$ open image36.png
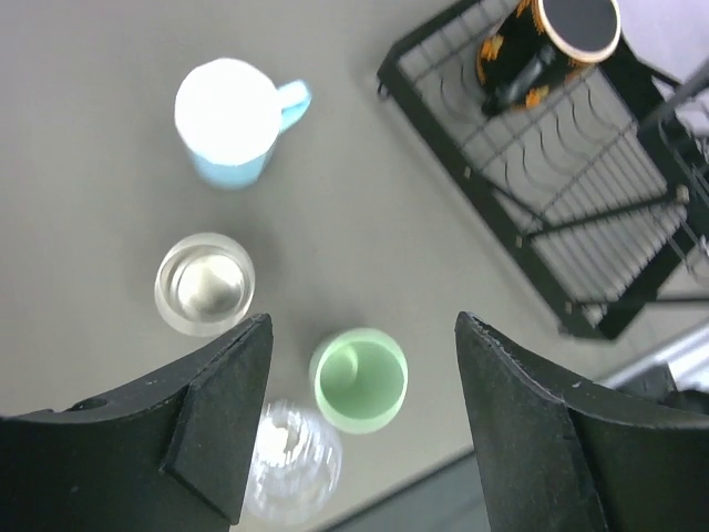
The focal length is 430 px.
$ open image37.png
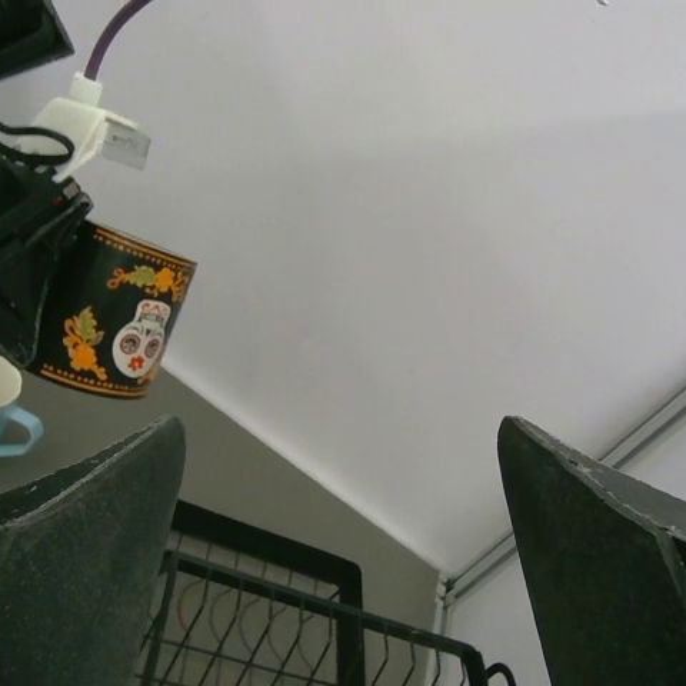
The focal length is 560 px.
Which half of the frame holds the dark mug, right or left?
left
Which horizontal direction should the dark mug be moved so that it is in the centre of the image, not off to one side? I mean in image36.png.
left
